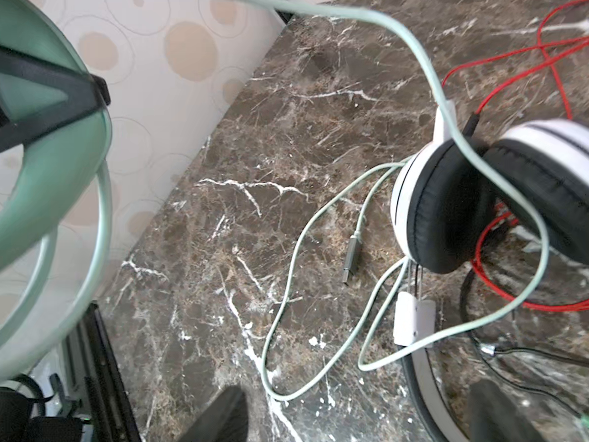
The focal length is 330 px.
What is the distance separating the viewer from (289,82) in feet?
2.025

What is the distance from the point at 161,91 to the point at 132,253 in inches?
11.95

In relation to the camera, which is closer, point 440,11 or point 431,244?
point 431,244

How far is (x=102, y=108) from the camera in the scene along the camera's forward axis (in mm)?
222

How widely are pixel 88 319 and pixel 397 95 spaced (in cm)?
67.0

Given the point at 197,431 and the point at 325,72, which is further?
the point at 325,72

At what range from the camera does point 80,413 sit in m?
0.554

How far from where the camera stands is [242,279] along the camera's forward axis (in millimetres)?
461

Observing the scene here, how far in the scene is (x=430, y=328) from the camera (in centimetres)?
24.1

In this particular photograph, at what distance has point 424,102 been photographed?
0.377 meters

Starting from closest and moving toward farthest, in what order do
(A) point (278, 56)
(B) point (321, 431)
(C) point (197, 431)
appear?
(C) point (197, 431)
(B) point (321, 431)
(A) point (278, 56)

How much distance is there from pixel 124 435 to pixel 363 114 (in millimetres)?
497

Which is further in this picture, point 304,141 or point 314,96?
point 314,96

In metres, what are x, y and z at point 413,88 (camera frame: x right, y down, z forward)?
(0.151, -0.158, 0.397)

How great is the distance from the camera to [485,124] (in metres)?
0.308

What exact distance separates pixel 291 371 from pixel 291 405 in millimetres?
29

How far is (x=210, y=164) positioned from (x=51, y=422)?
40.8 cm

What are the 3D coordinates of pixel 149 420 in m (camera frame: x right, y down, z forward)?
(-0.172, 0.229, 0.464)

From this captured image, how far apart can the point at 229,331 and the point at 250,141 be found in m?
0.312

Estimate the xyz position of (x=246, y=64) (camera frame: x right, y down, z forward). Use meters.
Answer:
(-0.104, -0.340, 0.795)

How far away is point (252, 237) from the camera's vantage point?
48.5 centimetres

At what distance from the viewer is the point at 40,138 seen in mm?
215

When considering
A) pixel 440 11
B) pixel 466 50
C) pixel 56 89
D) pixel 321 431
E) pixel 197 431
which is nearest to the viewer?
pixel 197 431
